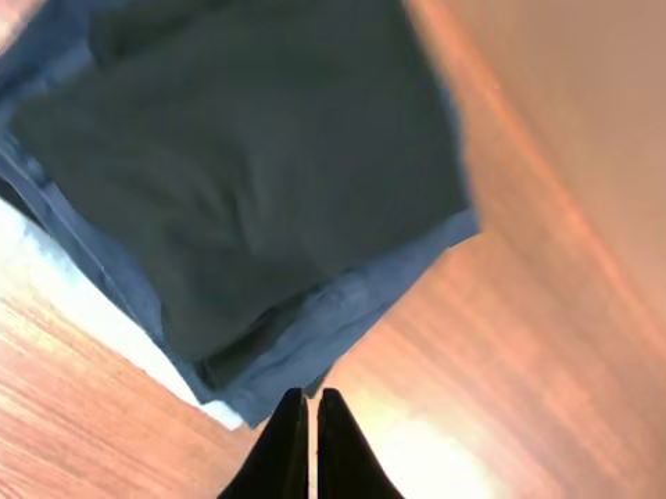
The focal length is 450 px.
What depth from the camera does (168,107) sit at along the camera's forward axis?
9.22 inches

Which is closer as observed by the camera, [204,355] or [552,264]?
[204,355]

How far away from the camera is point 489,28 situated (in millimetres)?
393

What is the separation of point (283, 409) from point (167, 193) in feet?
0.582

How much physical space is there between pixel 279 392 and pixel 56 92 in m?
0.227

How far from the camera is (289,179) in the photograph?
0.245 meters

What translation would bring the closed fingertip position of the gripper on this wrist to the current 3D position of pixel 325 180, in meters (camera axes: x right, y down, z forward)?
(0.000, -0.072, 0.155)

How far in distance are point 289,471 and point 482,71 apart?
447 mm

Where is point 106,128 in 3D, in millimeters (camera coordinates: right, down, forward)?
(-117, -63, 227)

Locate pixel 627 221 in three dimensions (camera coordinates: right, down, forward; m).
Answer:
(0.296, -0.029, 0.459)

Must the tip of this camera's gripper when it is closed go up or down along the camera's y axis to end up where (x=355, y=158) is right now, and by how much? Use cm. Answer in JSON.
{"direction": "up", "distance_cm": 8.5}

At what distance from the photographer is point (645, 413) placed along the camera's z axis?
0.554 m

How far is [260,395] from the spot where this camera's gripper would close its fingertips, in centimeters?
22.4

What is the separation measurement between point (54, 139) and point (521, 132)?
409 millimetres

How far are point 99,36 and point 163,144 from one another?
0.072 metres

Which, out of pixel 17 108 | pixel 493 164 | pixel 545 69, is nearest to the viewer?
pixel 17 108

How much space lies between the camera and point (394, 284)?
0.312 m

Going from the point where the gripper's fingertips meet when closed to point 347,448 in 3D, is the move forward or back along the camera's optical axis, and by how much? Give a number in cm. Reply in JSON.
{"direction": "back", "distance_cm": 2.8}

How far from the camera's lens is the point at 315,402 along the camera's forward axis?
1.173 feet

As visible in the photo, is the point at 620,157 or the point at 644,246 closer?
the point at 620,157

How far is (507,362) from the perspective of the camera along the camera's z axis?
18.13 inches

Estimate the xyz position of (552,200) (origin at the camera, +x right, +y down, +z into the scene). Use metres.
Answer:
(0.230, -0.052, 0.478)

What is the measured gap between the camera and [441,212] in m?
0.272

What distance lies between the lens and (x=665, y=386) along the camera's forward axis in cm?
56.6

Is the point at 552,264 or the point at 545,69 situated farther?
the point at 552,264

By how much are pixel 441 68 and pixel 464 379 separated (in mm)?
295

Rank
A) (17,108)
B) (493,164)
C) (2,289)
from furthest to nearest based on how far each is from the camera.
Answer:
1. (493,164)
2. (2,289)
3. (17,108)
